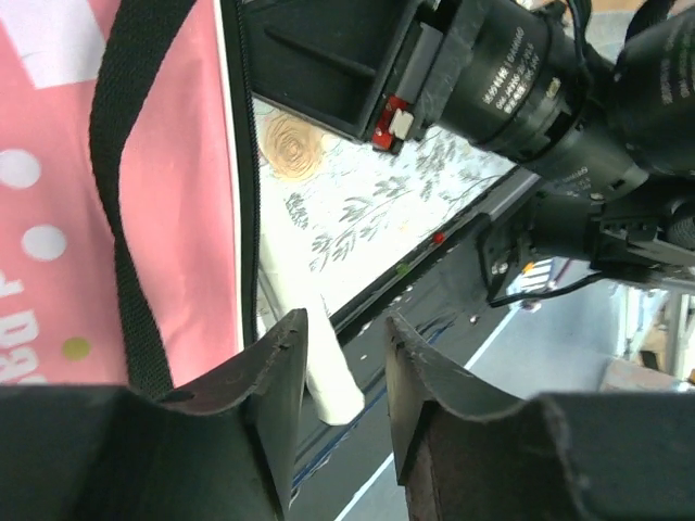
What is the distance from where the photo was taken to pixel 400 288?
0.322 meters

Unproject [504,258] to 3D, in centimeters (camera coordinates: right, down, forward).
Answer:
(14.9, -0.5, 40.7)

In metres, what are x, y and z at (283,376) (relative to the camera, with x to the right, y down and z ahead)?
(-0.016, 0.028, 0.105)

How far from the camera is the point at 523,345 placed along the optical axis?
1.604 feet

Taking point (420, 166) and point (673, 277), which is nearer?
point (420, 166)

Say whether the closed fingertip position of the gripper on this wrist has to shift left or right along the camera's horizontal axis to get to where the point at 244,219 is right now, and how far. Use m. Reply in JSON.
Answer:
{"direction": "left", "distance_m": 0.045}

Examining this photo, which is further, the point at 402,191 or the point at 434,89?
the point at 402,191

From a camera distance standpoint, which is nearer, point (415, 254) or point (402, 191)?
point (402, 191)

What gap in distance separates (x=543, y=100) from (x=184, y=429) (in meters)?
0.177

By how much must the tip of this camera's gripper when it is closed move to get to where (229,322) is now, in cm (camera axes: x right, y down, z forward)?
(-5.7, 1.0, 6.1)

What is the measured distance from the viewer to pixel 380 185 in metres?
0.289

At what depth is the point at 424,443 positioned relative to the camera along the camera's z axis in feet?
0.261

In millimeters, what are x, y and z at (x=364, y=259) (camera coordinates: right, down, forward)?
(10, -3, 290)

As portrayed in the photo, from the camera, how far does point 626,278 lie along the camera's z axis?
0.353 m

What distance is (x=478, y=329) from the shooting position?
405 mm

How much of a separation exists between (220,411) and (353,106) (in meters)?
0.132

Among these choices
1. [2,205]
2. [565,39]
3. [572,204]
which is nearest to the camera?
[2,205]

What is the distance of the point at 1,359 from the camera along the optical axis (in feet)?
0.523

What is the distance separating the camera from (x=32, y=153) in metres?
0.149

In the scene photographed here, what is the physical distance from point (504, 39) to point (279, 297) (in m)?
0.165

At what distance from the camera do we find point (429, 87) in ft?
0.502

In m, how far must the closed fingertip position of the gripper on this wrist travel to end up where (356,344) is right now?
0.154

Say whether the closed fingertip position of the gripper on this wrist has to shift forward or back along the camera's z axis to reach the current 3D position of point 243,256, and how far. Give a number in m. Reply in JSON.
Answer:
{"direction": "forward", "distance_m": 0.050}

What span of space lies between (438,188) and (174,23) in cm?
22.5

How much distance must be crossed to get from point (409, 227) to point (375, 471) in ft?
0.636

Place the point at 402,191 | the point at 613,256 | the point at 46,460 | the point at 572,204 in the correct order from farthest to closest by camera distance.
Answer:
the point at 572,204, the point at 613,256, the point at 402,191, the point at 46,460

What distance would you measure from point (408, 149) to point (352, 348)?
5.78 inches
